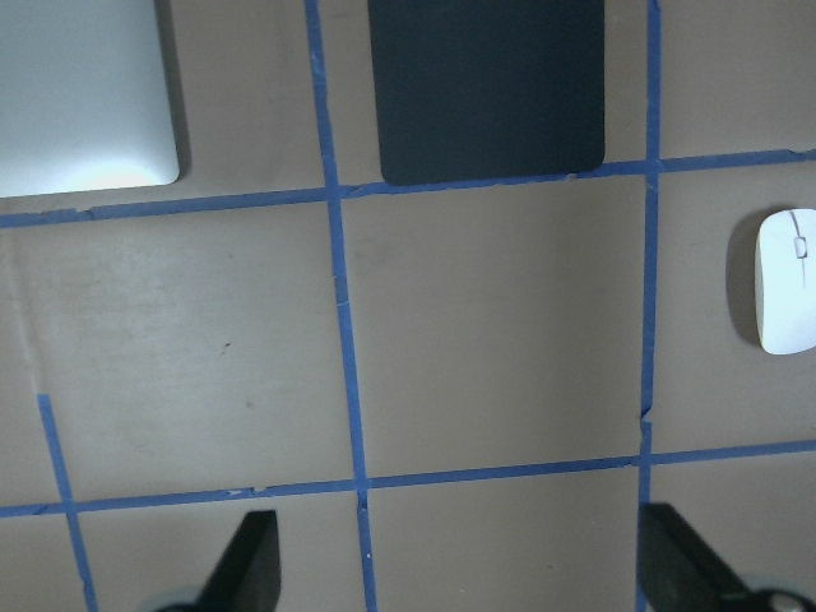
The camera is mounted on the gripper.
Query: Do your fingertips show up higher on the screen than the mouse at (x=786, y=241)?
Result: No.
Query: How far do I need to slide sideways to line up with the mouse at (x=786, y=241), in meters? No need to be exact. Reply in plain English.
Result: Compared with the fingertips, the mouse at (x=786, y=241) sits off to the side by 0.26 meters right.
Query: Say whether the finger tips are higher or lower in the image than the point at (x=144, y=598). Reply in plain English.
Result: In the image, the finger tips appear higher than the point at (x=144, y=598).
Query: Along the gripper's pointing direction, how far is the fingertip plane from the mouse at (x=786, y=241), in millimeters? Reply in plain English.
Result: To be level with the mouse at (x=786, y=241), the gripper must still advance 286 millimeters.
